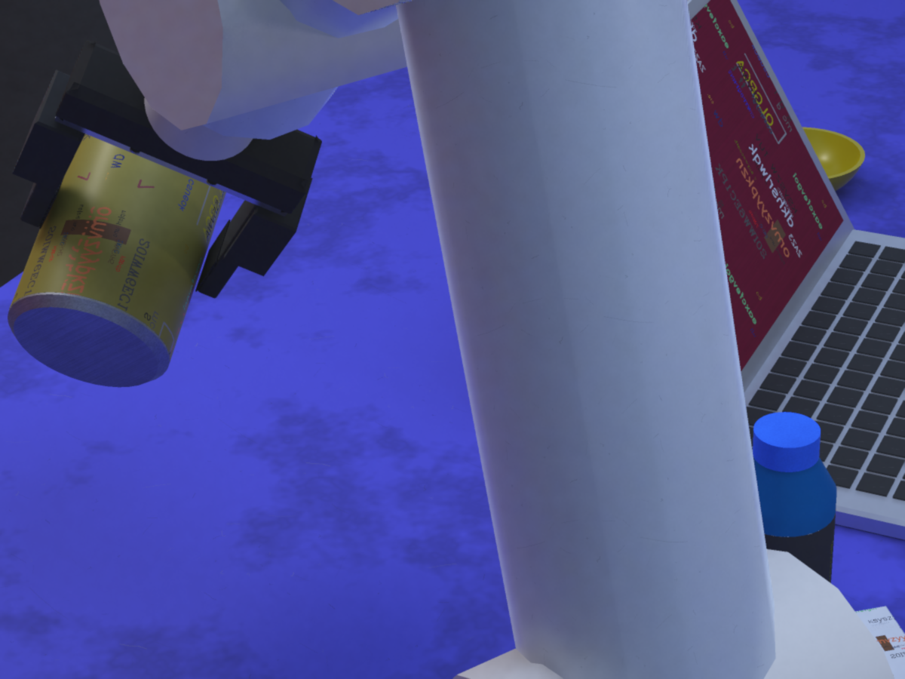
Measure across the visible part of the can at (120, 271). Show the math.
Real size ≈ 7.3 cm
Endpoints: (35, 239), (190, 298)
Apparent size = √((190 - 35)² + (298 - 239)²) = 166 px
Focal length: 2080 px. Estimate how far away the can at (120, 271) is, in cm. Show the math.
Depth = focal length × real size / apparent size = 2080 × 7.3 / 166 = 91.5 cm
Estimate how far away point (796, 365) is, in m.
1.160
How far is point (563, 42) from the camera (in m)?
0.553
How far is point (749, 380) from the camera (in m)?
1.148
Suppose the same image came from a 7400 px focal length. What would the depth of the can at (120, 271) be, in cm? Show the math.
Depth = focal length × real size / apparent size = 7400 × 7.3 / 166 = 325.4 cm
